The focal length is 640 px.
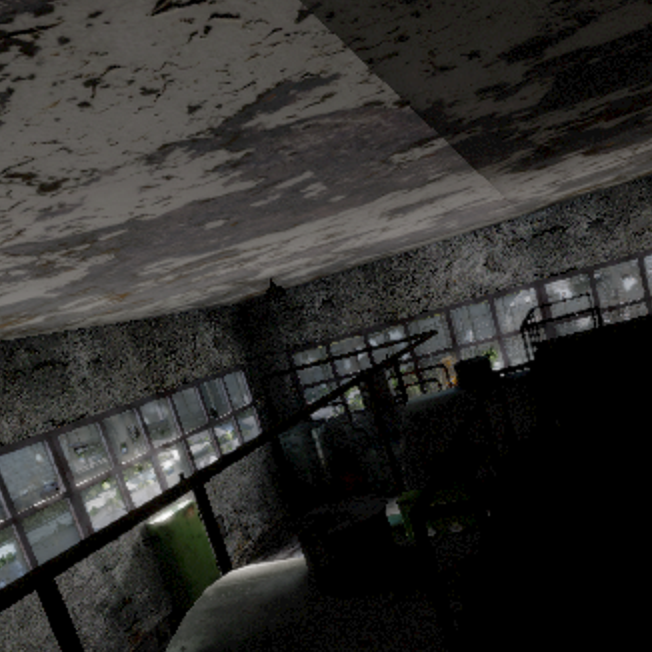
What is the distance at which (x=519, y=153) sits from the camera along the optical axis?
7.96 meters

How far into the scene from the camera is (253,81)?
3.64 meters

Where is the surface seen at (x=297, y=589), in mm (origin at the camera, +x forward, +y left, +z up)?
(4738, 222, -2047)

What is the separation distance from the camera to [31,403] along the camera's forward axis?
41.0 feet

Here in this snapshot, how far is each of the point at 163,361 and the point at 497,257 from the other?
9.44 metres

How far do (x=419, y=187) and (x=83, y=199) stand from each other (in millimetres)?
4595

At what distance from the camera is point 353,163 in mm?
6094

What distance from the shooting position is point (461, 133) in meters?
6.09

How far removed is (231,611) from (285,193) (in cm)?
390

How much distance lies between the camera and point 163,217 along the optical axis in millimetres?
6142

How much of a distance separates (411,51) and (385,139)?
175 cm

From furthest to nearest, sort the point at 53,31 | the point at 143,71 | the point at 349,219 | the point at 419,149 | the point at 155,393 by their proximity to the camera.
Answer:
the point at 155,393 > the point at 349,219 > the point at 419,149 > the point at 143,71 > the point at 53,31

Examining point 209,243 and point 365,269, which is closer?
point 209,243

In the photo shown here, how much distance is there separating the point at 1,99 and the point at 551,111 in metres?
4.79

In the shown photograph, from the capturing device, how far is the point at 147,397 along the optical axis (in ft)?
51.1

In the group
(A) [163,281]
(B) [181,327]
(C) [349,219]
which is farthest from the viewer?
(B) [181,327]

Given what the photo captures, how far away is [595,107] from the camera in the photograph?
21.6ft

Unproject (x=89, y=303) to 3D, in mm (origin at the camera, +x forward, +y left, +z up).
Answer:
(10570, 3636, 260)

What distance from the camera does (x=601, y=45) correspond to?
15.2 feet

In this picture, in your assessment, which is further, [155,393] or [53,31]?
[155,393]

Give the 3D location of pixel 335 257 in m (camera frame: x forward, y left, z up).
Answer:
(14.45, -0.26, 1.40)

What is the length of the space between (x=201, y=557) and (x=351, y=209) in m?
9.74

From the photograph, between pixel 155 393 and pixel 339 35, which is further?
pixel 155 393
